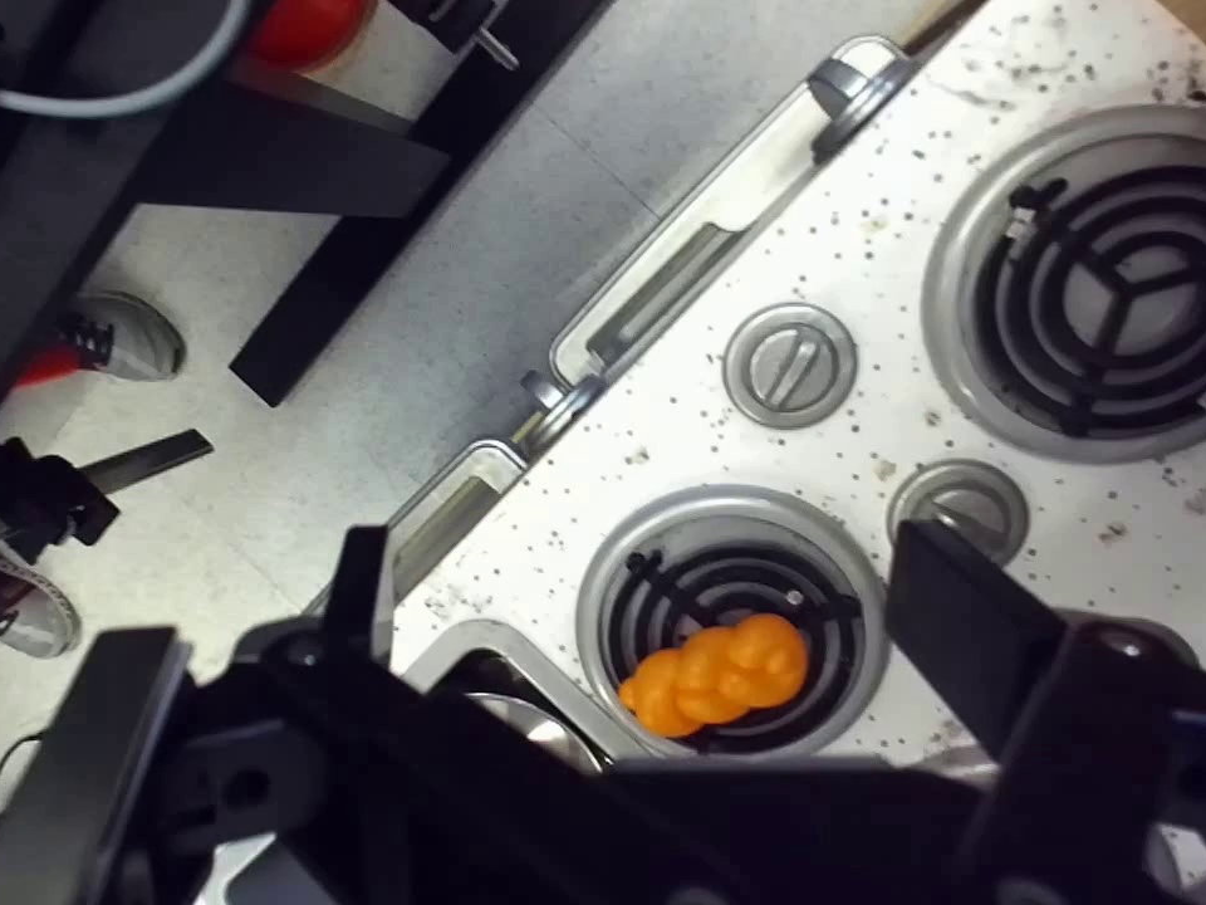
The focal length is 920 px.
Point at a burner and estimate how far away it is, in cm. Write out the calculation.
Position in the image: (1111, 265)
Edge pixels: (1108, 111), (1108, 460)
Size in pixels = 460 − 111 = 349 px
Physical size ≈ 13.0 cm
Distance = focal length × physical size / size in pixels = 920 × 13.0 / 349 = 34.3 cm
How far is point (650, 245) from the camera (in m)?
0.517
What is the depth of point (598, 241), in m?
0.944
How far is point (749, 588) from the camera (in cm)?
40.4
